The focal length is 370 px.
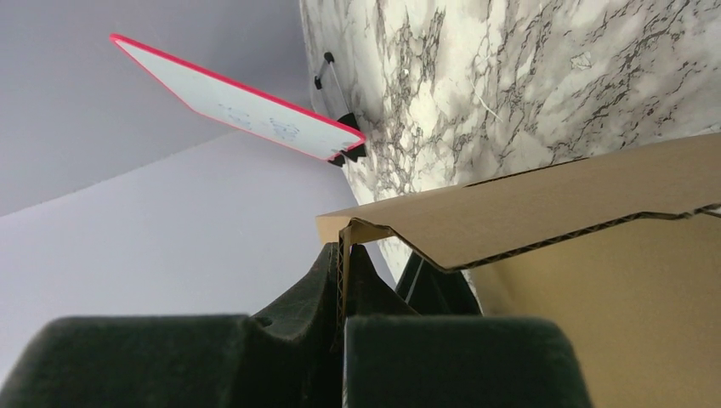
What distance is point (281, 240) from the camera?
0.803 metres

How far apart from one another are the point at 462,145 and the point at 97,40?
22.03 inches

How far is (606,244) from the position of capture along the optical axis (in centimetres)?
19.4

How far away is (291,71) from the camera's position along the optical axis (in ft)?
2.524

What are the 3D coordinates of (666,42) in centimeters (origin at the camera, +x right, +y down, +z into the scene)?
(11.3, -6.1, 13.6)

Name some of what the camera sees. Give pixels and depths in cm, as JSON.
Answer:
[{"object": "box", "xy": [553, 205], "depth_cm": 9.9}]

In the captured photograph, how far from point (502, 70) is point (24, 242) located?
0.953 metres

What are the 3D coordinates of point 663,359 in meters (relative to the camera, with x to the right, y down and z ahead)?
(0.153, 0.078, 0.185)

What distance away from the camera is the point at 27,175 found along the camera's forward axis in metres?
0.681

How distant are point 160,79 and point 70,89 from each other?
0.190 metres

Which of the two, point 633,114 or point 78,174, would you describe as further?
point 78,174

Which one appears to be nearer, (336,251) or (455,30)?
(336,251)

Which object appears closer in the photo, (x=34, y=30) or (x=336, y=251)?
(x=336, y=251)

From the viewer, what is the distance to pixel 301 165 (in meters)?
0.861

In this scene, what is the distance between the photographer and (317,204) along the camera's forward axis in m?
0.834

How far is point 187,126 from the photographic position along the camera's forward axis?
776mm

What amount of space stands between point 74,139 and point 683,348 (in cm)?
85.6

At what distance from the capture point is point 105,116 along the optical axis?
657 mm
